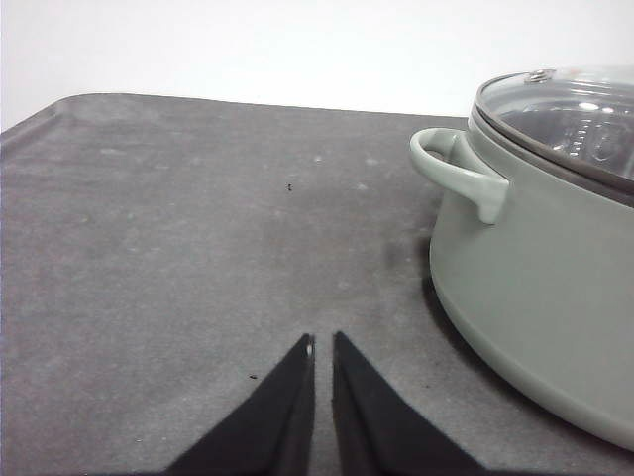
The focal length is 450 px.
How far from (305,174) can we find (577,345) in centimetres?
35.5

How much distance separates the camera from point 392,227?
1.383 ft

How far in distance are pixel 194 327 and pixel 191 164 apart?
265mm

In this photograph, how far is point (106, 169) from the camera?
18.85 inches

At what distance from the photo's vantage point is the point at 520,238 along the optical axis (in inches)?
8.50

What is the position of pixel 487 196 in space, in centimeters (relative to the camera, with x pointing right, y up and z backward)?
(7.8, 2.0, -22.2)

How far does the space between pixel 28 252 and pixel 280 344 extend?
0.713 ft

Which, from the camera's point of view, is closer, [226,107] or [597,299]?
[597,299]

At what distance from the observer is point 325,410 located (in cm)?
24.8

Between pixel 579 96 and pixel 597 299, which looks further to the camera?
pixel 579 96

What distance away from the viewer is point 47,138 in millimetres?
536

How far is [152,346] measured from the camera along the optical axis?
0.911ft

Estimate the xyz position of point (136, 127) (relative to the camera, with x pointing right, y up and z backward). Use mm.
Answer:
(-254, 144, -594)

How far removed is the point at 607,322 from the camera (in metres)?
0.195

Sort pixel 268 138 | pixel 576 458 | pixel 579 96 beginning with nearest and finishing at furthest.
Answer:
1. pixel 576 458
2. pixel 579 96
3. pixel 268 138

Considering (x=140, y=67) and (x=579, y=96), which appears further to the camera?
(x=140, y=67)

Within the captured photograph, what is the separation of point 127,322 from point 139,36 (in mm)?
529

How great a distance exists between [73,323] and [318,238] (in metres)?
0.194

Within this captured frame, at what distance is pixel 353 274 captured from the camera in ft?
1.166

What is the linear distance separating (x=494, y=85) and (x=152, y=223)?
11.62 inches

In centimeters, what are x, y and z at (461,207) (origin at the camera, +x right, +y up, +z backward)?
(7.4, 1.7, -25.3)

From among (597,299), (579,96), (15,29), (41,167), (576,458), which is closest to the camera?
(597,299)

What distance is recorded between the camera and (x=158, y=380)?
25.7cm
